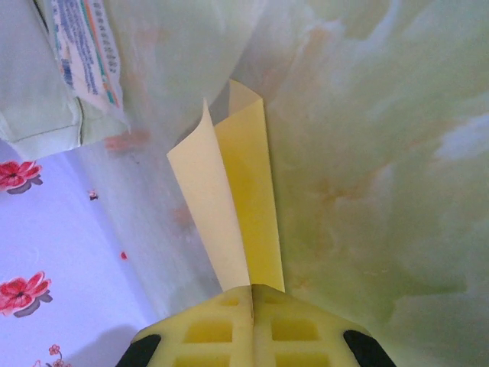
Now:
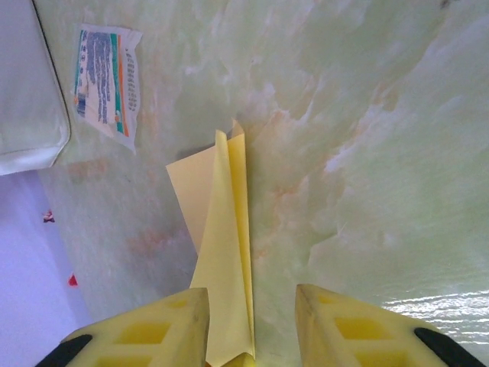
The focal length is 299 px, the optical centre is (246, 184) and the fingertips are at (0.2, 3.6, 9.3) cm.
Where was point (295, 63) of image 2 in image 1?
out of view
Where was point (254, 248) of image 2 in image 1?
[291, 273]
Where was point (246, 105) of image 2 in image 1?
[253, 29]
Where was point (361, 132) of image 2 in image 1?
out of view
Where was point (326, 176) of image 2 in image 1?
[442, 168]
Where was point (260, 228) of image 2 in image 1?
[298, 246]
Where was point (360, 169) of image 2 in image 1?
out of view
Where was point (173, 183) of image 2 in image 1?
[176, 174]
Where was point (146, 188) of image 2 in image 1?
[153, 173]
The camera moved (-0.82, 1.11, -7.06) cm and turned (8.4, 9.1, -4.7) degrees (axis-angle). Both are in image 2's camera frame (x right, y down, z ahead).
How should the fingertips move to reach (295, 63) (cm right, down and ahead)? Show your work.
In image 1: out of view, so can't triangulate
Depth by eye ≈ 12.6 cm
Right of the camera = (x − centre x) × depth / focal length = (295 − 246) × 12.6 / 299 = 2.1 cm
Down from the camera = (y − centre y) × depth / focal length = (63 − 184) × 12.6 / 299 = -5.1 cm
Offset = (right, down, depth) − fingertips = (2.1, -5.1, 12.6) − (0.2, 3.6, 9.3) = (1.9, -8.7, 3.3) cm
Between the fingers? no
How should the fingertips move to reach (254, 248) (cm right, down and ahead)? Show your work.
In image 1: (291, 273)
Lens distortion: small
Corrected for the turn = (291, 273) rotated by (-8.4, -9.1, 4.7) degrees = (235, 324)
Parallax in y = 324 − 248 = 76 px
Pixels from centre = 324 − 184 = 140 px
Depth = (focal length × move down − pixels from centre × move ahead) / parallax = (299 × 1.11 − 140 × (-7.06)) / 76 = (331.89 − (-988.4)) / 76 = 1320.29 / 76 = 17.4 cm
Right of the camera = (x − centre x) × depth / focal length = (254 − 246) × 17.4 / 299 = 0.5 cm
Down from the camera = (y − centre y) × depth / focal length = (248 − 184) × 17.4 / 299 = 3.7 cm
Offset = (right, down, depth) − fingertips = (0.5, 3.7, 17.4) − (0.2, 3.6, 9.3) = (0.3, 0.1, 8.1) cm
Between the fingers? no
